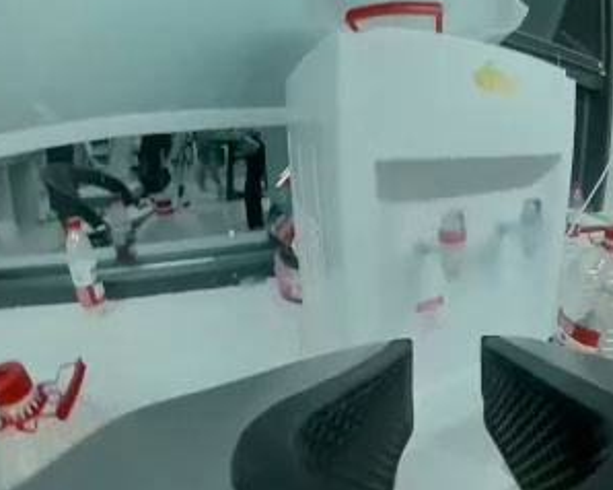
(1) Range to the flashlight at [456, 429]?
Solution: This image doesn't seem to have a flashlight in it.
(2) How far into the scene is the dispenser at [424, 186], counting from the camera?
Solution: Around 26.1 centimeters.
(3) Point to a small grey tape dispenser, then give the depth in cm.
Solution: I can't spot any small grey tape dispenser.
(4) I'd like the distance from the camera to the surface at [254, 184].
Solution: Its depth is about 87.7 centimeters.
